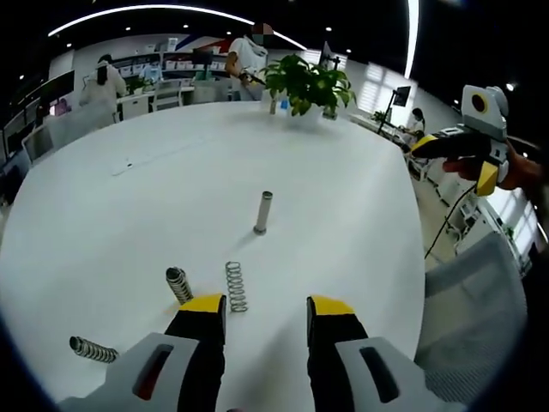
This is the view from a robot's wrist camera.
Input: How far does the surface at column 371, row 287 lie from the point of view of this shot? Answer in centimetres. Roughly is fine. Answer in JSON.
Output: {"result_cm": 19}
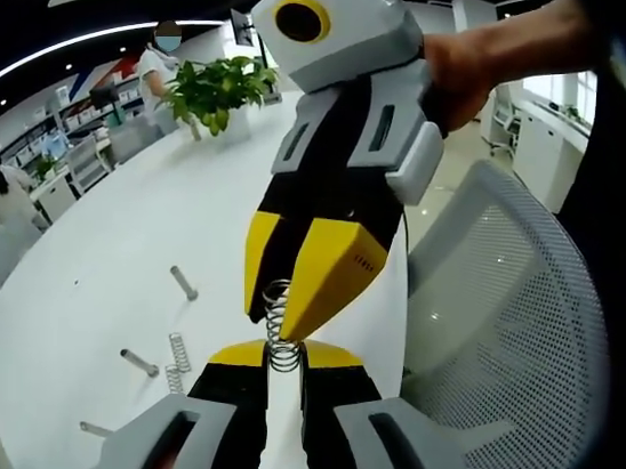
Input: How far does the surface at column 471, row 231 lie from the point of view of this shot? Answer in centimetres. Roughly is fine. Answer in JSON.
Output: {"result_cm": 23}
